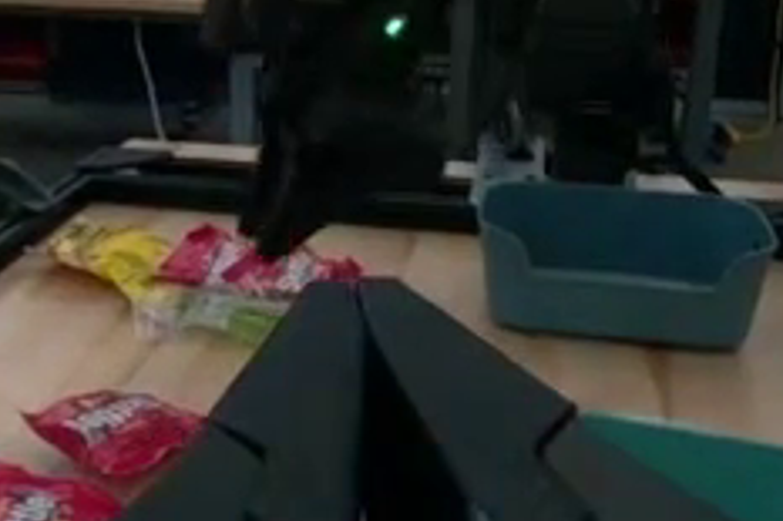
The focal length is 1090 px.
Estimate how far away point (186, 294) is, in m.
0.633
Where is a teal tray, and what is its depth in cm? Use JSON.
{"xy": [680, 240], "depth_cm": 64.1}
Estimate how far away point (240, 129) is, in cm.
299.2
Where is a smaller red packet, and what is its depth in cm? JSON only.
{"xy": [119, 431], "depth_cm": 45.8}
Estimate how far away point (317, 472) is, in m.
0.068
